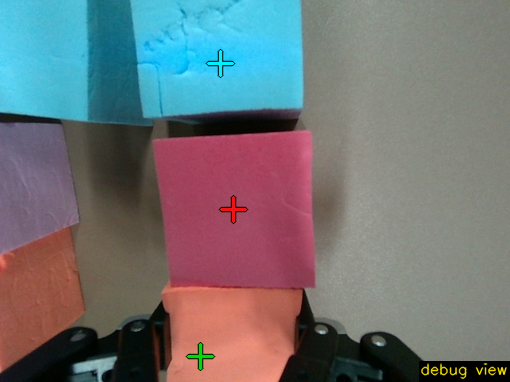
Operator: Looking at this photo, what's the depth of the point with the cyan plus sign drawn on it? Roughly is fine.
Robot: 4 in.
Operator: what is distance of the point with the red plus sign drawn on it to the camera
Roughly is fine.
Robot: 5 in.
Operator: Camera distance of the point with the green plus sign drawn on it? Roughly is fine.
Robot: 5 in.
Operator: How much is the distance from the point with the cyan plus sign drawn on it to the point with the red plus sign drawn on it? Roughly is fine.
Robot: 2 in.
